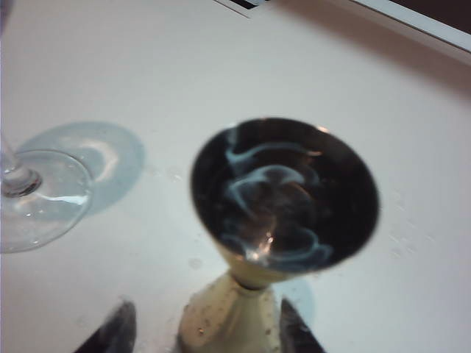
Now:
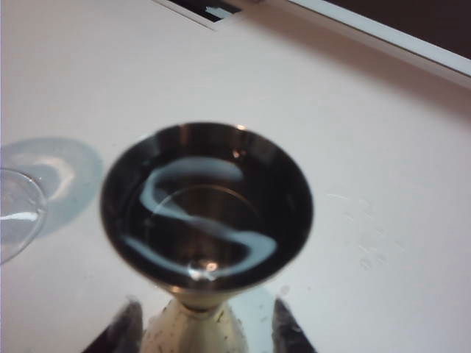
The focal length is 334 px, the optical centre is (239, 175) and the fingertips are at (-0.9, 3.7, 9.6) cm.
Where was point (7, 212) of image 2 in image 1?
[57, 192]
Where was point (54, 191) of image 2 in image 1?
[99, 173]
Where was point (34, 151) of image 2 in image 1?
[79, 135]
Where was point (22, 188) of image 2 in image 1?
[70, 170]
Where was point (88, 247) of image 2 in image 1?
[133, 227]
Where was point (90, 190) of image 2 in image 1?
[134, 173]
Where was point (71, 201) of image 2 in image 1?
[115, 183]
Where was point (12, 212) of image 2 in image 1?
[61, 193]
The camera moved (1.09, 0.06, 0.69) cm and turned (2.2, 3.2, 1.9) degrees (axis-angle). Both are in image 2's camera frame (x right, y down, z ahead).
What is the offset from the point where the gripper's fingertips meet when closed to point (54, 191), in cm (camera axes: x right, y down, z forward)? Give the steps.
In image 1: (99, 173)
Lens distortion: small
With the camera's turn undone = (99, 173) rotated by (-2.2, -3.2, -1.9) degrees = (77, 191)
Disparity in x = 77 − 54 = 23 px
Pixels from centre = 77 − 239 = -162 px
Depth = (focal length × move right − pixels from centre × move ahead) ÷ disparity = (334 × 1.09 − (-162) × 0.69) ÷ 23 = (364.06 − (-111.78)) ÷ 23 = 475.84 ÷ 23 = 20.7 cm
Right of the camera = (x − centre x) × depth ÷ focal length = (54 − 239) × 20.7 ÷ 334 = -11.5 cm
Down from the camera = (y − centre y) × depth ÷ focal length = (191 − 175) × 20.7 ÷ 334 = 1.0 cm
Offset = (right, down, depth) − fingertips = (-11.5, 1.0, 20.7) − (-0.9, 3.7, 9.6) = (-10.6, -2.7, 11.1) cm
If I closed now, would that point be between the fingertips? no
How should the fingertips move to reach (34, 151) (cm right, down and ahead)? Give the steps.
In image 1: (79, 135)
Lens distortion: small
With the camera's turn undone = (79, 135) rotated by (-2.2, -3.2, -1.9) degrees = (55, 153)
Disparity in x = 55 − 34 = 21 px
Pixels from centre = 55 − 239 = -184 px
Depth = (focal length × move right − pixels from centre × move ahead) ÷ disparity = (334 × 1.09 − (-184) × 0.69) ÷ 21 = (364.06 − (-126.96)) ÷ 21 = 491.02 ÷ 21 = 23.4 cm
Right of the camera = (x − centre x) × depth ÷ focal length = (34 − 239) × 23.4 ÷ 334 = -14.4 cm
Down from the camera = (y − centre y) × depth ÷ focal length = (151 − 175) × 23.4 ÷ 334 = -1.7 cm
Offset = (right, down, depth) − fingertips = (-14.4, -1.7, 23.4) − (-0.9, 3.7, 9.6) = (-13.5, -5.4, 13.8) cm
If I closed now, would that point be between the fingertips? no
